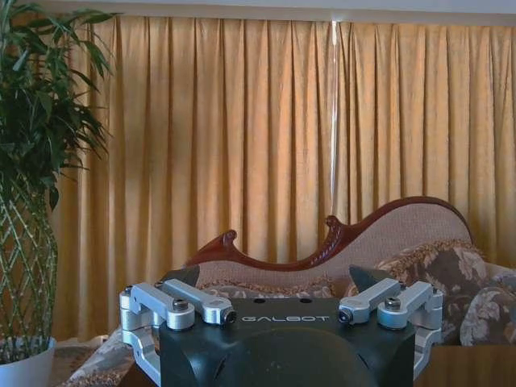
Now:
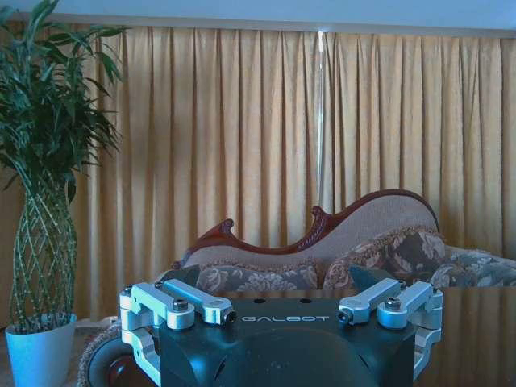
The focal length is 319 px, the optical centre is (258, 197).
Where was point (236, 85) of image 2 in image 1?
[241, 80]
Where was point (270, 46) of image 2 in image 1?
[278, 37]
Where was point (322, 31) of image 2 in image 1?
[336, 20]
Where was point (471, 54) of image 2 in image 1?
[503, 45]
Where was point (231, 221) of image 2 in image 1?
[234, 232]
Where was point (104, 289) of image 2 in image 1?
[94, 305]
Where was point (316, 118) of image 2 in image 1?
[329, 117]
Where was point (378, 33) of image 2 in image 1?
[398, 22]
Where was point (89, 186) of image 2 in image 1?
[78, 192]
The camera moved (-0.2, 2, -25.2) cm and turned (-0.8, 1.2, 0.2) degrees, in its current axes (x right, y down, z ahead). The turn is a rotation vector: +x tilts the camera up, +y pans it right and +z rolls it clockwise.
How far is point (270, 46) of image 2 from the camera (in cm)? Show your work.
In image 1: (278, 37)
Lens distortion: small
With the camera's turn undone = (278, 37) rotated by (0.8, -1.2, -0.2) degrees = (271, 32)
Parallax in y = 32 - 46 = -14 px
Pixels from centre = 32 - 197 = -165 px
Depth = (focal length * move down - pixels from centre * move ahead) / parallax = (319 * 2 - (-165) * (-25.2)) / (-14) = (638 - 4158) / (-14) = -3520 / (-14) = 251.4 cm
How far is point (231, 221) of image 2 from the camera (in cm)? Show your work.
In image 1: (234, 232)
Lens distortion: small
With the camera's turn undone = (234, 232) rotated by (0.8, -1.2, -0.2) degrees = (227, 228)
Parallax in y = 228 - 221 = 7 px, too small to triangulate
Depth by eye ~ 199.3 cm
